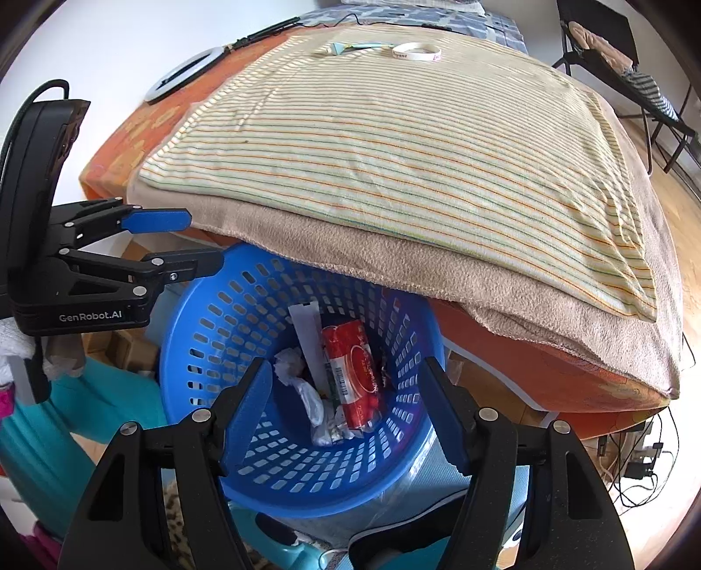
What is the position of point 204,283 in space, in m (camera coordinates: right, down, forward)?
(-0.137, -0.008, 0.239)

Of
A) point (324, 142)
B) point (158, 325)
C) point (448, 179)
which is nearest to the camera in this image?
point (448, 179)

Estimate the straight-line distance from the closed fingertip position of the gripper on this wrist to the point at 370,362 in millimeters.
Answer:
245

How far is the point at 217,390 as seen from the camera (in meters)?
0.270

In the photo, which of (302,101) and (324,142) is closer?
(324,142)

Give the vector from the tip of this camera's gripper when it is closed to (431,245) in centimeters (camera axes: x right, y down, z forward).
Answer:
(5.0, -6.4, 2.3)

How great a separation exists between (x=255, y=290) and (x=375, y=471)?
22.7cm

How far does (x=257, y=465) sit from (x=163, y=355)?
14.1 cm

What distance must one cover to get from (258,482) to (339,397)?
17.4 cm

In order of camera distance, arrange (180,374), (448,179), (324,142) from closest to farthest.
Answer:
(448,179) < (324,142) < (180,374)

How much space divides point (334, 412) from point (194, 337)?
0.681 feet

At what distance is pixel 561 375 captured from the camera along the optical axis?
17.9 centimetres

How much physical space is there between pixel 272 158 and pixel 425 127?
129mm

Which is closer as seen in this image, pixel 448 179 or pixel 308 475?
pixel 448 179

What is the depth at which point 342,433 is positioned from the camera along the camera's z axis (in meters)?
0.327

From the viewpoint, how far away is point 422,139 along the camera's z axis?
18.2 cm

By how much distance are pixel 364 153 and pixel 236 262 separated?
0.159 meters

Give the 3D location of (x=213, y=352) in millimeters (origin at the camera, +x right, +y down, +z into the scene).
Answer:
(-149, 70, 276)

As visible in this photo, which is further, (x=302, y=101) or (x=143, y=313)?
(x=302, y=101)

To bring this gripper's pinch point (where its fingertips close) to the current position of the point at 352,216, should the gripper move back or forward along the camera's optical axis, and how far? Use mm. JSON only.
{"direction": "forward", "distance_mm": 33}

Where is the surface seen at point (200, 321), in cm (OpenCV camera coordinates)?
(-15.1, 3.2, 25.2)

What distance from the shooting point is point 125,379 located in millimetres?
320

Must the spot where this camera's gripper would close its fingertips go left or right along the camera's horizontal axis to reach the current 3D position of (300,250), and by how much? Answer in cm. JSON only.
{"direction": "left", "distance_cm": 3.0}

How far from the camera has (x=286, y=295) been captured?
335 mm

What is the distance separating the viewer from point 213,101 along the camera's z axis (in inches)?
10.55

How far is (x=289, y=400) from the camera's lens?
38.3 centimetres

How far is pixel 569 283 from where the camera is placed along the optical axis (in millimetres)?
126
